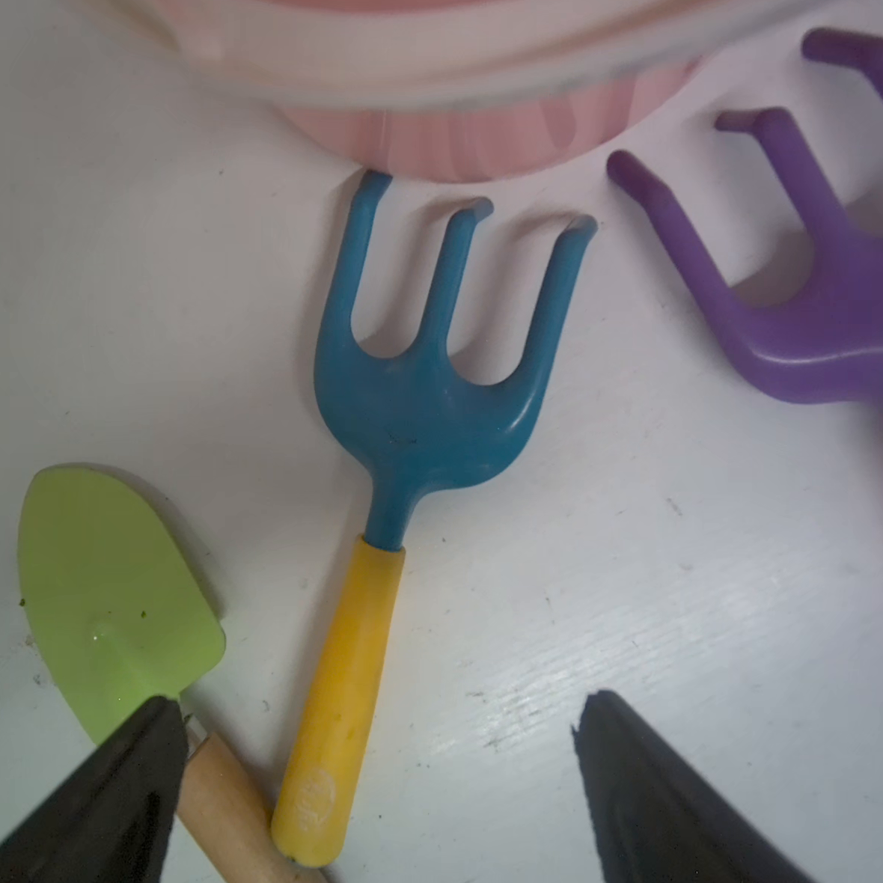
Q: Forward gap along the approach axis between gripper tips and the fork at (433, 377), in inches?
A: 3.0
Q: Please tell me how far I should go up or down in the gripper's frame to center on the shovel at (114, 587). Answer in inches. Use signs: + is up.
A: -1.6
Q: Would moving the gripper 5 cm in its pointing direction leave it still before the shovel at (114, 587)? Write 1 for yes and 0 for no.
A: 1
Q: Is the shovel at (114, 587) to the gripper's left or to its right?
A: left
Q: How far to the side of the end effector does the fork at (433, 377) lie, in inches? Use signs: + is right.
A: +0.6
